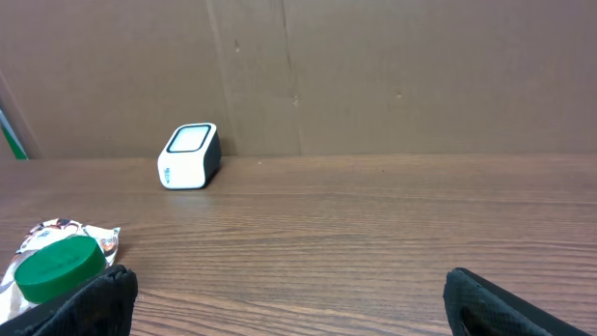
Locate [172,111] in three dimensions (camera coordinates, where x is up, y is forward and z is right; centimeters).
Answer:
(12.6, 69.5, -28.2)

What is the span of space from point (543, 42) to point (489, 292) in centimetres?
56.7

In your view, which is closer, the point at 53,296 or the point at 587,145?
the point at 53,296

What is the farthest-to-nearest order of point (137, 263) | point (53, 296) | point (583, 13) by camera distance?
1. point (583, 13)
2. point (137, 263)
3. point (53, 296)

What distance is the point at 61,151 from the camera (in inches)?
33.63

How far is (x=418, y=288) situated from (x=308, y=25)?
0.450 metres

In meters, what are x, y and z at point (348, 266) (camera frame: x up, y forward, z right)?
(-0.111, 0.354, 0.057)

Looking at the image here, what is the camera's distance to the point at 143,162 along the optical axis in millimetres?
728

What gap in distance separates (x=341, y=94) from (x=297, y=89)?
0.280ft

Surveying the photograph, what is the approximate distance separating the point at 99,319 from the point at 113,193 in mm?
599

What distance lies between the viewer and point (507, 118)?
21.11 inches

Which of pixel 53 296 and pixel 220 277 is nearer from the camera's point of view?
pixel 53 296

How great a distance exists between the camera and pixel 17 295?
316mm

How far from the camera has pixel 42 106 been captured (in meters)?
0.801

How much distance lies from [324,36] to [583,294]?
486 millimetres

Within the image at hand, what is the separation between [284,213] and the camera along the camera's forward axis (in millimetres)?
463

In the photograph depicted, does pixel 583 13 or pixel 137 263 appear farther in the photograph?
pixel 583 13

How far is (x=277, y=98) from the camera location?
0.617 m

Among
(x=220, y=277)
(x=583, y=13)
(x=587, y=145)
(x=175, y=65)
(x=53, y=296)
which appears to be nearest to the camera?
(x=53, y=296)

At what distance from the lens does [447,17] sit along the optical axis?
0.494 metres

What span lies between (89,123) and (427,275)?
0.835 metres

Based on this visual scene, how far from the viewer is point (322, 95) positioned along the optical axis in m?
0.594

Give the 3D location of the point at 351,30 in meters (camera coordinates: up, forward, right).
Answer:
(0.236, 0.535, 0.091)
